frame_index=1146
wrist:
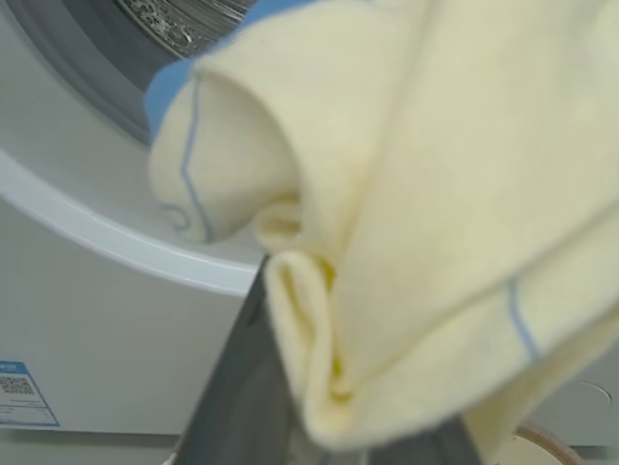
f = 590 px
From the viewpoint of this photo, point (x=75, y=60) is 30.0 cm away.
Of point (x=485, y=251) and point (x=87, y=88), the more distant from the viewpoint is point (x=87, y=88).
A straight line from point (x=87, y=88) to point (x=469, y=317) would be 29.3 cm long.
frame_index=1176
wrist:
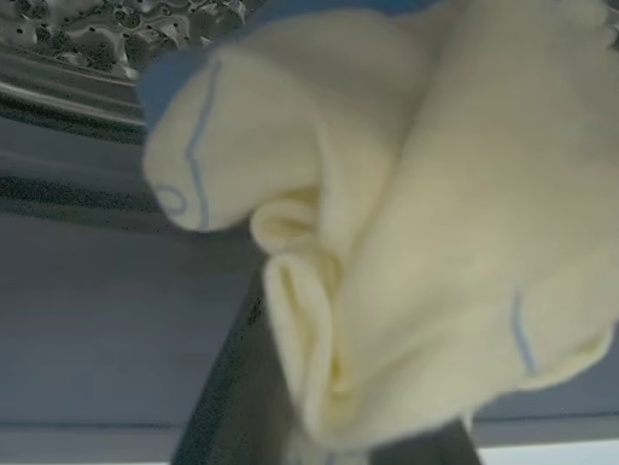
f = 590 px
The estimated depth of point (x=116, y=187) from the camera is 16.1 cm.
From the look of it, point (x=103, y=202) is 15.8 cm from the camera.
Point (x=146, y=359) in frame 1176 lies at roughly 14.9 cm from the camera.
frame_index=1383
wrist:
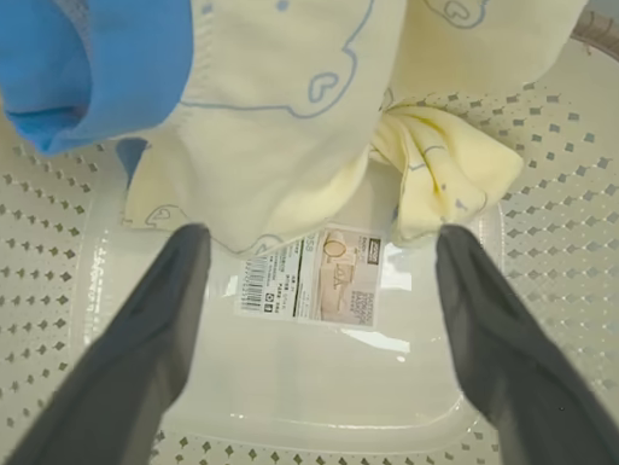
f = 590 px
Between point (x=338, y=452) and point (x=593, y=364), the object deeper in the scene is point (x=338, y=452).
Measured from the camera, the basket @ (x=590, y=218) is 25.5 cm away.
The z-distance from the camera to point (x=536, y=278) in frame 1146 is 7.1 cm.
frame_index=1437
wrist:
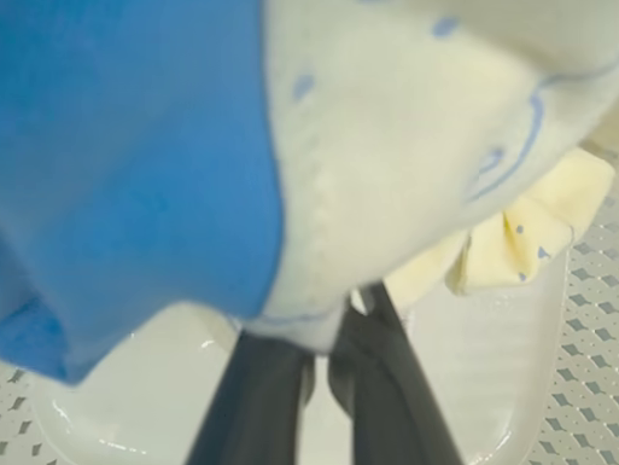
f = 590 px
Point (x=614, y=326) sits 23.0 cm from the camera.
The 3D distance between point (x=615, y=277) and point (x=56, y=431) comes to 25.0 cm.
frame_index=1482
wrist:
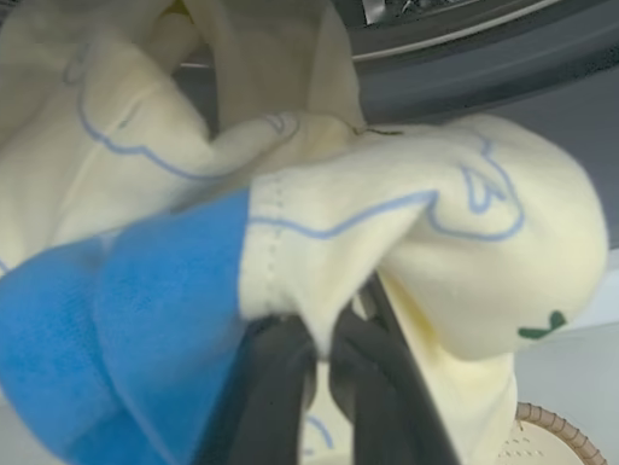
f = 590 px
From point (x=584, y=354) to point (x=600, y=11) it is 44.2 cm.
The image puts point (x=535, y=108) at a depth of 21.0 cm.
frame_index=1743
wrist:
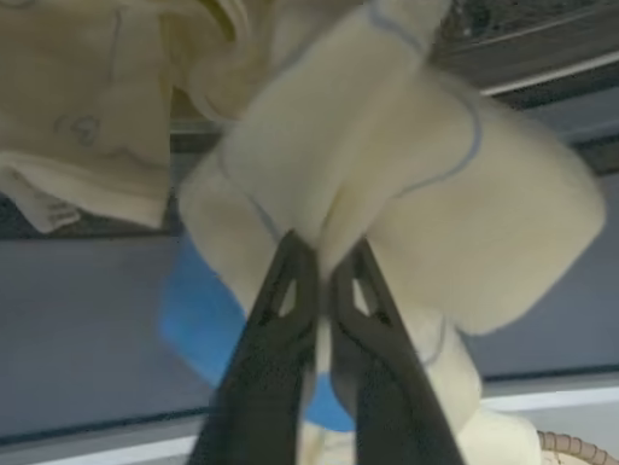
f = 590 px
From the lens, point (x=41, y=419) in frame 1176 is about 14.2 cm away.
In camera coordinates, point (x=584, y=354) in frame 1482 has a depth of 55.8 cm.
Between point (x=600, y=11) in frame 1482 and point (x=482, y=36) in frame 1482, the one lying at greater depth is point (x=482, y=36) in frame 1482.
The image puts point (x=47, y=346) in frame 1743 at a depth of 17.0 cm.
